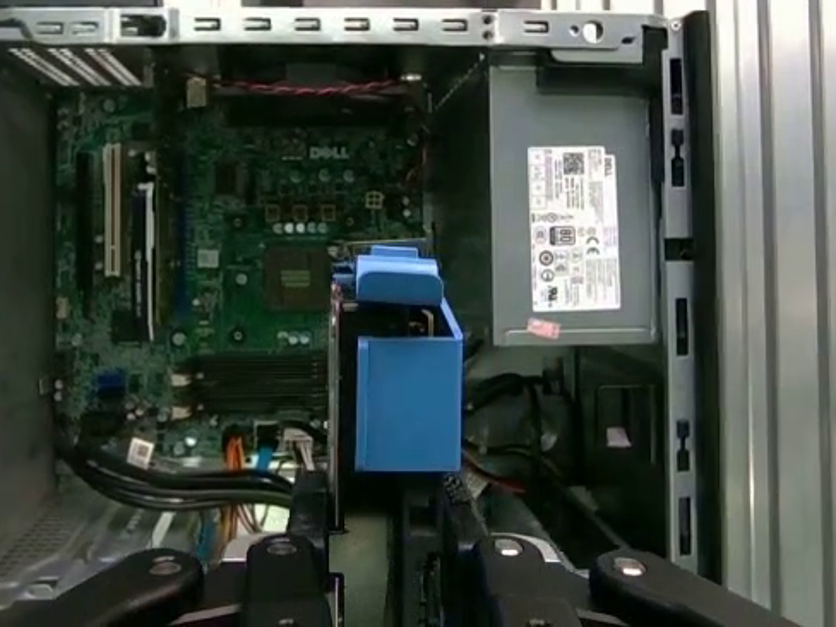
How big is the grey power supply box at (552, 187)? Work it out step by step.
Actual size ≈ 13.0 cm
Edge pixels: (552, 65), (552, 343)
Apparent size = 343 - 65 = 278 px
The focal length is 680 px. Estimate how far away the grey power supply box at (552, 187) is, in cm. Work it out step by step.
Depth = focal length × actual size / apparent size = 680 × 13.0 / 278 = 31.8 cm
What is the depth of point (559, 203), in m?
0.320
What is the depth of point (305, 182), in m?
0.454
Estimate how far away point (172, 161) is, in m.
0.414
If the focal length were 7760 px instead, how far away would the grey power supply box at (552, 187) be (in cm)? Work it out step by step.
Depth = focal length × actual size / apparent size = 7760 × 13.0 / 278 = 362.9 cm
